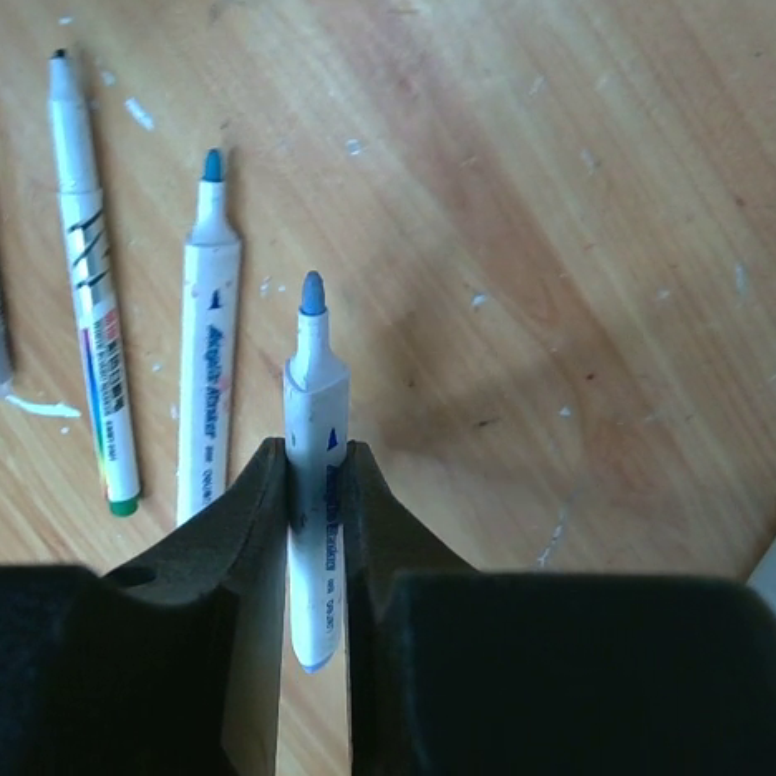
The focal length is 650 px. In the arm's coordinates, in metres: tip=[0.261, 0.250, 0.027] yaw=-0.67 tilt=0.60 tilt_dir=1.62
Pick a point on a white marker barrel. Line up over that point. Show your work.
White marker barrel: at (319, 544)
Going straight down, the gripper lands at: (343, 431)
Gap right in the picture ≈ 0.008 m (as if seen from straight overhead; perspective puts the point's pixel left of the landing spot)
Gap up in the picture ≈ -0.010 m
Picture right, in the arm's axes = (cos(yaw), sin(yaw)) = (cos(-0.67), sin(-0.67)) = (0.784, -0.621)
Picture up, in the arm's axes = (-sin(yaw), cos(yaw)) = (0.621, 0.784)
Move = gap right × picture right + gap up × picture up = 0.008 × (0.784, -0.621) + (-0.010) × (0.621, 0.784) = (0.000, -0.013) m
Goal = tip + move = (0.261, 0.250) + (0.000, -0.013) = (0.261, 0.237) m
Distance to move = √(0.000² + (-0.013)²) = 0.013 m
Lined up before the move (within 0.02 m)? 0.013 < 0.02, so yes
